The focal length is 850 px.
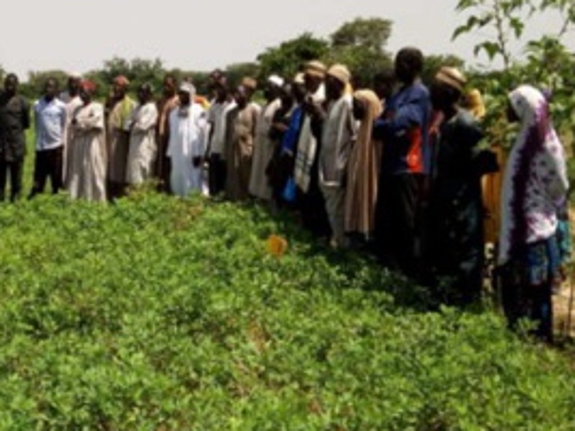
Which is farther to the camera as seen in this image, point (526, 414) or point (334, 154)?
point (334, 154)

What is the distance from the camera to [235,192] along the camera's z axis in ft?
37.6

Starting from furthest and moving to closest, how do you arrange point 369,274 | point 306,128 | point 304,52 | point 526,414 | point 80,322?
point 304,52 → point 306,128 → point 369,274 → point 80,322 → point 526,414

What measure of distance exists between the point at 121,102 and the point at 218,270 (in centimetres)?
599

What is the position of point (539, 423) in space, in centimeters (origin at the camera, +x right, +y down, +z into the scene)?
(119, 100, 444)

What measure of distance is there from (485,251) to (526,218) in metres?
1.00

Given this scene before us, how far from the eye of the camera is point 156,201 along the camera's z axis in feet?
34.1

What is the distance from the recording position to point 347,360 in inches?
201

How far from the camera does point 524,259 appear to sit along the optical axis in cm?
678

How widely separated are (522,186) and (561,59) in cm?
100

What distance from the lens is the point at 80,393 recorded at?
13.7ft

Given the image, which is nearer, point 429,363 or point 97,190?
point 429,363

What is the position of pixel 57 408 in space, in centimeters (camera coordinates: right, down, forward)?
(-115, 97, 417)

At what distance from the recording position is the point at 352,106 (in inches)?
328

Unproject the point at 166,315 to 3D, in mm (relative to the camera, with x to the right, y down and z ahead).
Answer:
(-858, 713, 6027)

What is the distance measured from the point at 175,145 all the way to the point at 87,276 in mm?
5612

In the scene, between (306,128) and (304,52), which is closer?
(306,128)

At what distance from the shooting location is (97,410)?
4.15 metres

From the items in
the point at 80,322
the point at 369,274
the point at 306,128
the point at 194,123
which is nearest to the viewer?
the point at 80,322

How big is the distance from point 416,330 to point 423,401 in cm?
118

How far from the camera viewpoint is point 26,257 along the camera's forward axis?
7885mm

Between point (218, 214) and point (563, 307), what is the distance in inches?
137

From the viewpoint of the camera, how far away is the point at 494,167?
23.1ft
